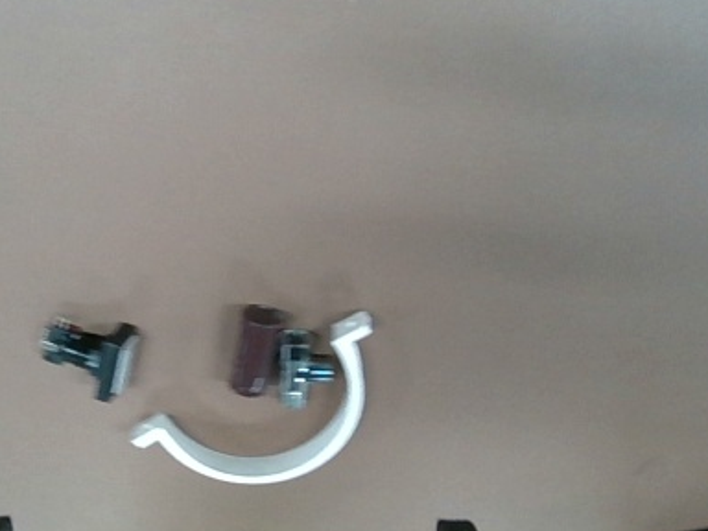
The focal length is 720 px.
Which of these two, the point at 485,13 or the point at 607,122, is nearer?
the point at 485,13

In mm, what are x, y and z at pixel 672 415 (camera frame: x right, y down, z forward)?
(243, 117, 577)

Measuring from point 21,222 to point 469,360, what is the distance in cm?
33.2

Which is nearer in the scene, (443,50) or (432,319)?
(443,50)

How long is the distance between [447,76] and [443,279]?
13.7cm

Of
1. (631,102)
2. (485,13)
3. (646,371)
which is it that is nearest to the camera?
(485,13)

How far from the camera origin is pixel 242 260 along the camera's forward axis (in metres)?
0.49

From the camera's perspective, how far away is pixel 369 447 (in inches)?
21.95

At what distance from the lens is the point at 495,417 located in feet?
1.83

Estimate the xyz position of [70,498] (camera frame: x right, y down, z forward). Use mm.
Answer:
(-229, 189, 549)

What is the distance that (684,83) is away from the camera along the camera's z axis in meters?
0.47

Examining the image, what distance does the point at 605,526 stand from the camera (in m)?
0.61

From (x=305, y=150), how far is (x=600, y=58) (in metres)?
0.19

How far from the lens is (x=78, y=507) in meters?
0.55

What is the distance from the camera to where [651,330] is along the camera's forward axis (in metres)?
0.54

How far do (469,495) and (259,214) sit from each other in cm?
29.1

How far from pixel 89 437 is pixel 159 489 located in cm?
7.1

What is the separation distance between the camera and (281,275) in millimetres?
494

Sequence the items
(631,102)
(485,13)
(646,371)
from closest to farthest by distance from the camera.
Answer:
(485,13), (631,102), (646,371)

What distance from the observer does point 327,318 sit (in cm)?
51.1

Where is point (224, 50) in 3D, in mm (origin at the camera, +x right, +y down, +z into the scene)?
(-80, -131, 434)

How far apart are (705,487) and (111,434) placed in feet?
1.57

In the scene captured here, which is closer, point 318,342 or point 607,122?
point 607,122
